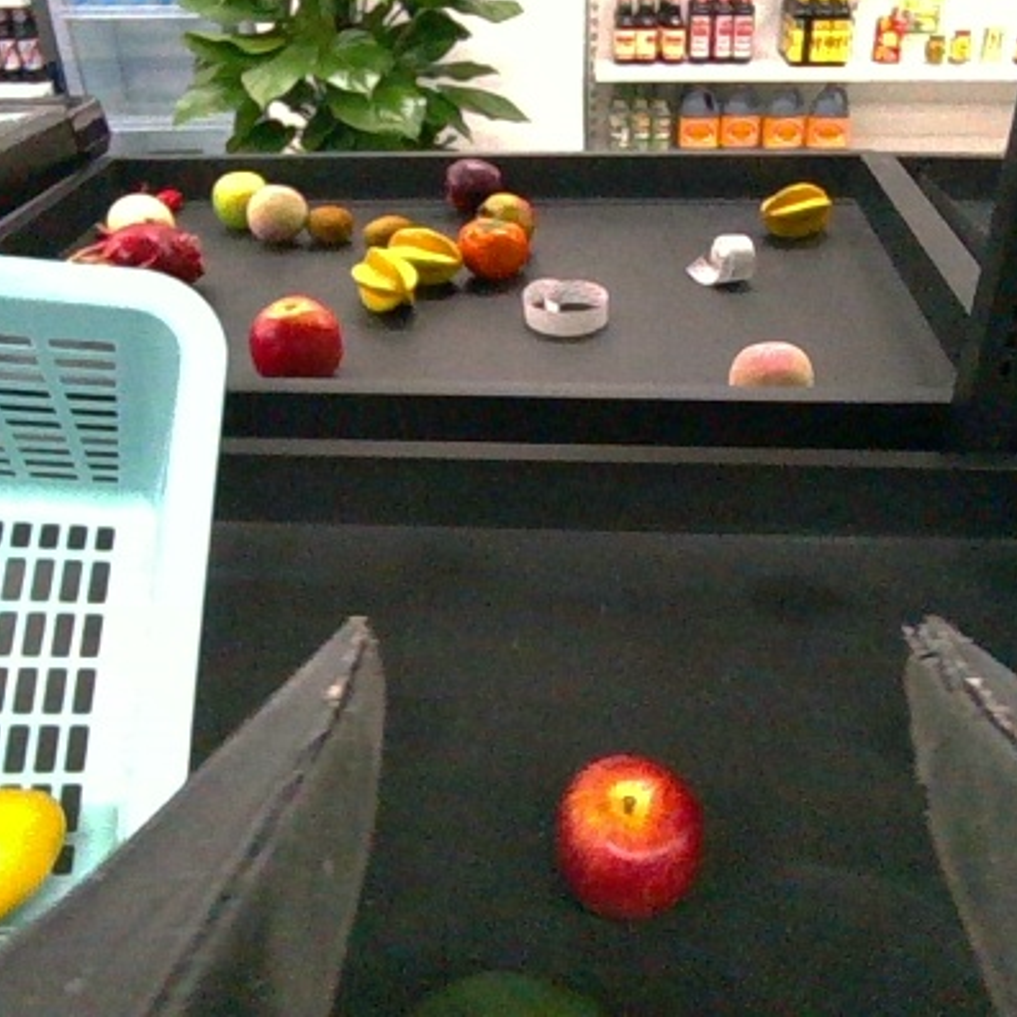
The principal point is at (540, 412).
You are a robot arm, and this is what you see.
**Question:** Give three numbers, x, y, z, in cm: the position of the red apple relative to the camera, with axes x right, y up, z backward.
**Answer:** 4.6, -21.8, -52.8

